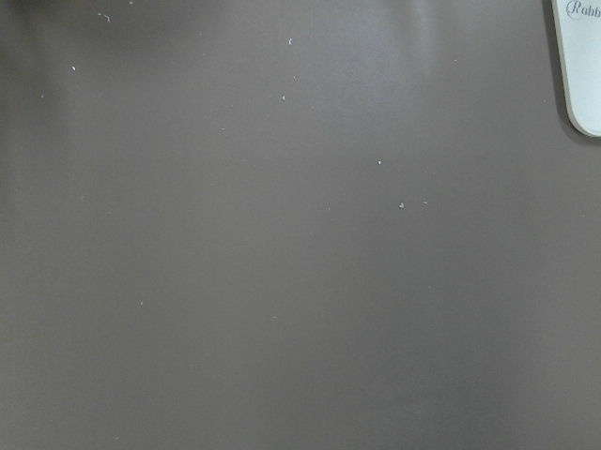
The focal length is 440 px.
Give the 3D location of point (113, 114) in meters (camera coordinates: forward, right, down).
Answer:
(0.368, -0.158, -0.095)

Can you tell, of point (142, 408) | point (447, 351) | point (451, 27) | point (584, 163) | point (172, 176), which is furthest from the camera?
point (584, 163)

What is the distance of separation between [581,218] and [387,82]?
0.280m

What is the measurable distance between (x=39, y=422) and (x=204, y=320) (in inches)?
5.44

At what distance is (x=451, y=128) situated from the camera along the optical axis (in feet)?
1.537

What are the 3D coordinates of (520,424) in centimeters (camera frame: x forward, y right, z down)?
(44.3, 22.4, 20.1)

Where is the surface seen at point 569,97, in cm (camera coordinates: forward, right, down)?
(51.7, 31.9, -15.4)

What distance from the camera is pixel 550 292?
478 mm

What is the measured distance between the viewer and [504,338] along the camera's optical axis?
1.482ft

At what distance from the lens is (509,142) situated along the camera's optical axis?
490mm

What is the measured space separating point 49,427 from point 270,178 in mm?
264

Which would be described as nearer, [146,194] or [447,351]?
[146,194]

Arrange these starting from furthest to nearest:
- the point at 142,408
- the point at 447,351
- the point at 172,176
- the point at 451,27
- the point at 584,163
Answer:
the point at 584,163 → the point at 451,27 → the point at 447,351 → the point at 172,176 → the point at 142,408

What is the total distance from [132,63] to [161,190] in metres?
0.115

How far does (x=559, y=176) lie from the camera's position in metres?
0.505

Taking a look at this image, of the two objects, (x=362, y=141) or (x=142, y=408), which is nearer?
(x=142, y=408)

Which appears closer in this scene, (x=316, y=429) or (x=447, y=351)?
(x=316, y=429)

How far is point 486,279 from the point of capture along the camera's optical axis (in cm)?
45.5

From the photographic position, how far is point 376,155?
437 millimetres

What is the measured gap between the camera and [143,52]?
0.382m

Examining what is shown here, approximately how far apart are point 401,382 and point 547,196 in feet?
0.894

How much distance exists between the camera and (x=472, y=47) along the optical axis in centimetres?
49.3

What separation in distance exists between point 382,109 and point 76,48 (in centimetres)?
28.5
